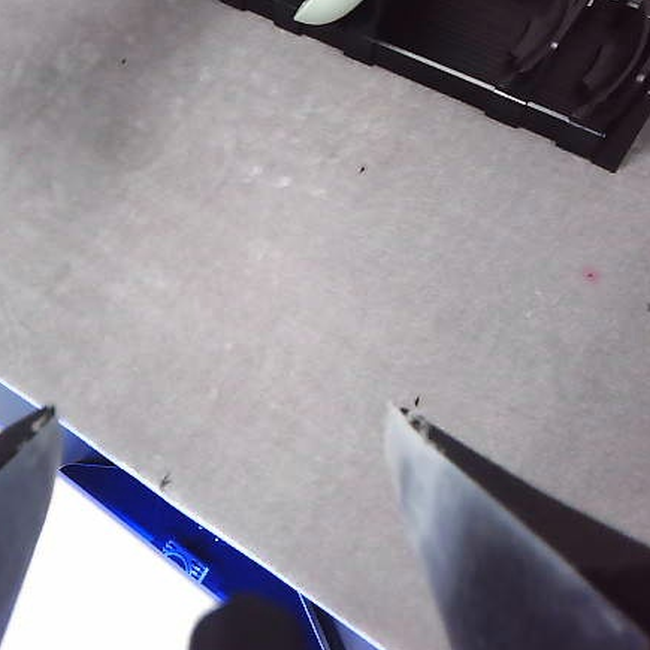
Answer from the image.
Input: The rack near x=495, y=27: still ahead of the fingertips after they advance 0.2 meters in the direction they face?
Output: Yes
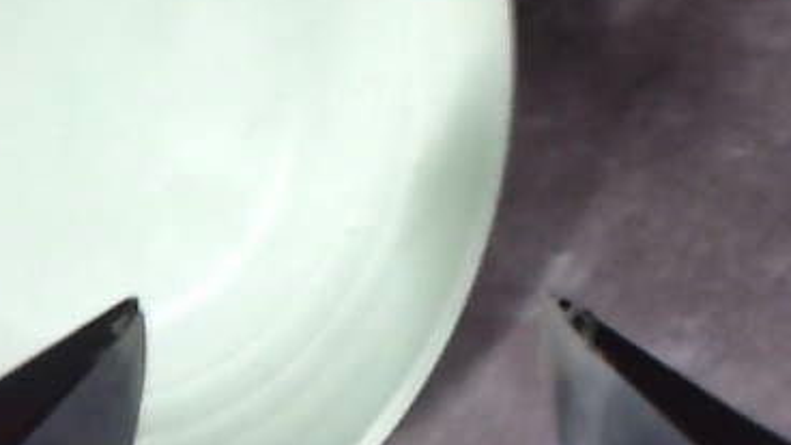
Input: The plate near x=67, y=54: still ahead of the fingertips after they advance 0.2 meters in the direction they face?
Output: No
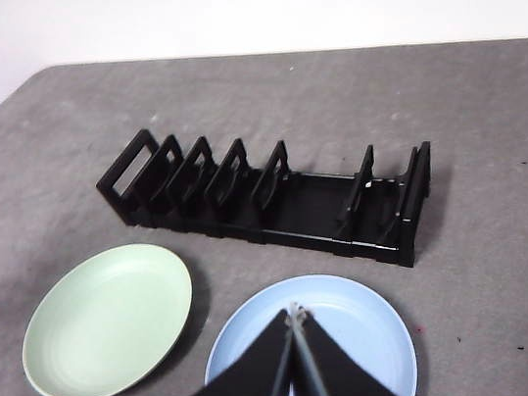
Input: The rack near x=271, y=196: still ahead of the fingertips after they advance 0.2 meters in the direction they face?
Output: Yes
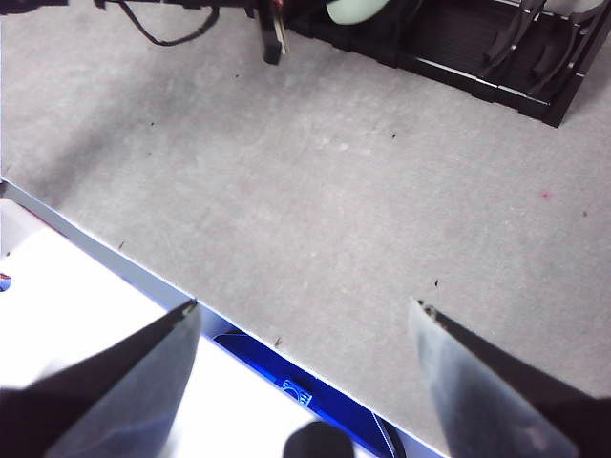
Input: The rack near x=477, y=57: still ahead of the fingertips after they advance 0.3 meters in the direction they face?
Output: Yes
